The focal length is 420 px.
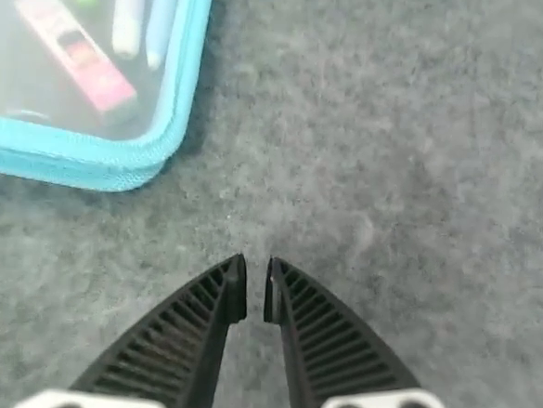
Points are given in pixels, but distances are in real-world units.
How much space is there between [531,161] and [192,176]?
0.553ft

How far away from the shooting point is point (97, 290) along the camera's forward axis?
15.5 centimetres

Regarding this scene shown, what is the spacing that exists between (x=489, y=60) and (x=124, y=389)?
0.236 metres

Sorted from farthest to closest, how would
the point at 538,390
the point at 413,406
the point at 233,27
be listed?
the point at 233,27 > the point at 538,390 > the point at 413,406

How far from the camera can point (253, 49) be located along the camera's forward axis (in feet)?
0.661

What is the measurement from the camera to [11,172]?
0.157 m

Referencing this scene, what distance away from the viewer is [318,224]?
7.04 inches

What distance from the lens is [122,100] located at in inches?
7.12

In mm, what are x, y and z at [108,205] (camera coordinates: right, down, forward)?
(-64, 1, 166)

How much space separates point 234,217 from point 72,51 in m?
0.101

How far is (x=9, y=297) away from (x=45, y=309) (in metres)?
0.013

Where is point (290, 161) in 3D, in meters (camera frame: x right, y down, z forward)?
(0.009, -0.019, 0.187)

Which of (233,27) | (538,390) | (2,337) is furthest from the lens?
(233,27)

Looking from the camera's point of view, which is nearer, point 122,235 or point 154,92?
point 122,235

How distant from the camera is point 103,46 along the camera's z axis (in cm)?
18.7

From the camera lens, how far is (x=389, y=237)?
0.182 meters

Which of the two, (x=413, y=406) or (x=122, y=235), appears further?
(x=122, y=235)

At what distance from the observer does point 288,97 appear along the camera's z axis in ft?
0.644

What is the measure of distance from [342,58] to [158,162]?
4.28 inches

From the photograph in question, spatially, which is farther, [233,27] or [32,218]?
[233,27]

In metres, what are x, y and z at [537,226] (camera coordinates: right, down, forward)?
(0.128, 0.011, 0.198)

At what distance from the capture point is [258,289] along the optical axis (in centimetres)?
16.5

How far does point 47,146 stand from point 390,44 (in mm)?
168
